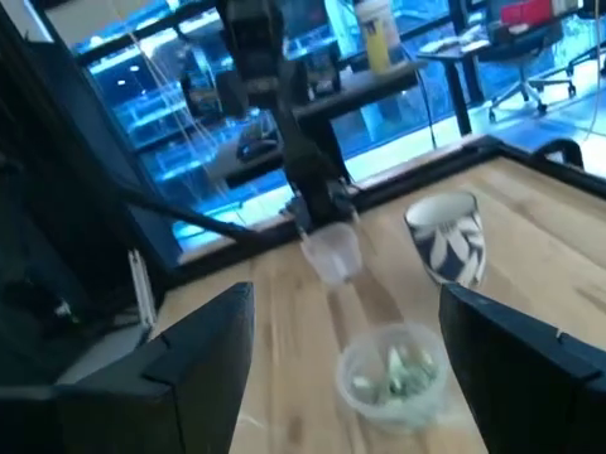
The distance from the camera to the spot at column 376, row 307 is 0.54 metres.
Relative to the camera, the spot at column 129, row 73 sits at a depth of 3.12 metres.
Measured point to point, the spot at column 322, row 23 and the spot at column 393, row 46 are 0.24 metres apart.
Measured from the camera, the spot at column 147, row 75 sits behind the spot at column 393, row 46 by 1.96 metres.
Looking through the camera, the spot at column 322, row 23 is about 1.26 metres away.
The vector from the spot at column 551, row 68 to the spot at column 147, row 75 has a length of 3.08 metres.
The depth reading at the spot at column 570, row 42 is 3.03 metres.
